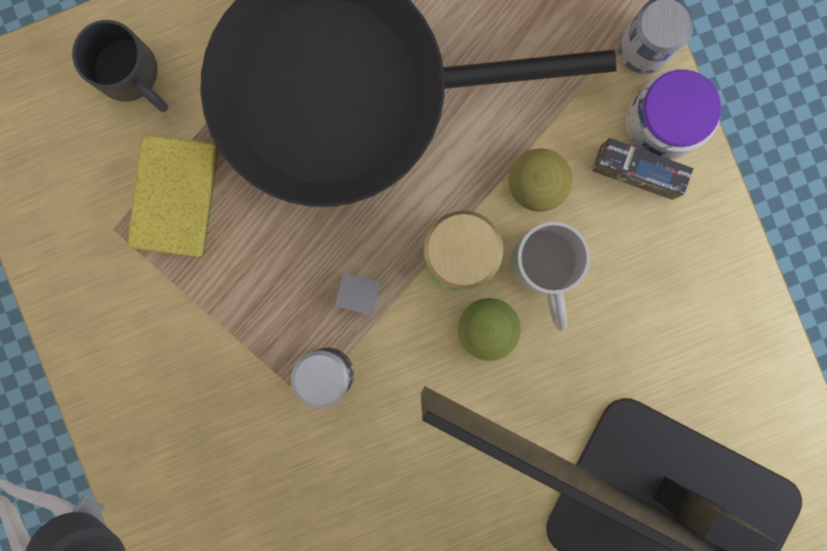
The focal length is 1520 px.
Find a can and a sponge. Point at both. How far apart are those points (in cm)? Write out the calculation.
Can: at (322, 377), depth ≈ 138.9 cm
Sponge: at (172, 195), depth ≈ 150.2 cm
Offset across the image ≈ 23.2 cm
Depth offset = 150.2 - 138.9 = 11.3 cm
Straight-line distance = √(offset across the image² + depth offset²) = √(23.2² + 11.3²) = 25.8 cm
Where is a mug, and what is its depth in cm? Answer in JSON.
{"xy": [115, 60], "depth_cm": 152.9}
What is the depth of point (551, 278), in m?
1.523
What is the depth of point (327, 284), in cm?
152.5
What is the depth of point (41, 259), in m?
1.529
